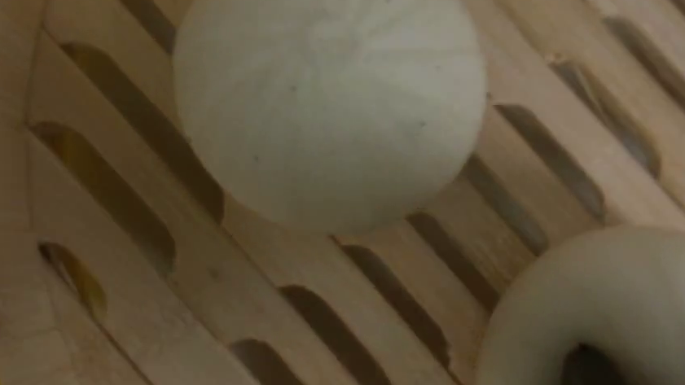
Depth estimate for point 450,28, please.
roughly 12.7 cm
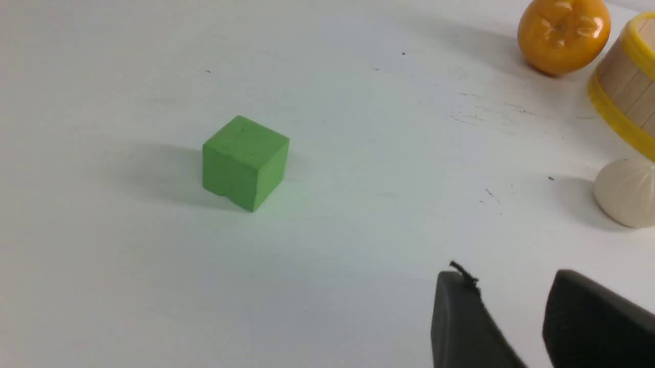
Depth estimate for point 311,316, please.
roughly 23.1 cm
